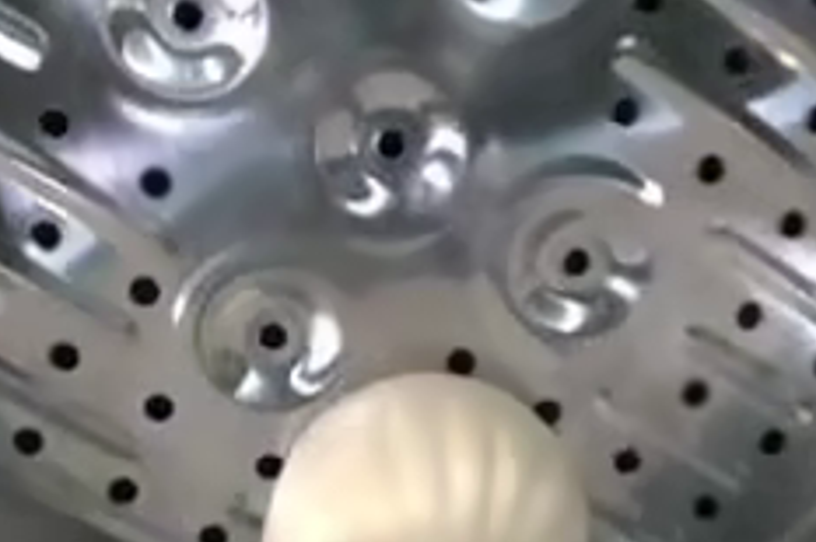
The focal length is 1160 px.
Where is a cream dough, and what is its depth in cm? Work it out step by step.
Location: (429, 508)
Opposite edges: (264, 536), (586, 536)
Span in the image = 586 - 264 = 322 px
Real span ≈ 7.2 cm
Distance = focal length · real span / span in the image = 1160 · 7.2 / 322 = 25.9 cm
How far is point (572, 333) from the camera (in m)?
0.272
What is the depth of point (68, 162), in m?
0.253
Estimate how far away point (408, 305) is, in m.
0.268
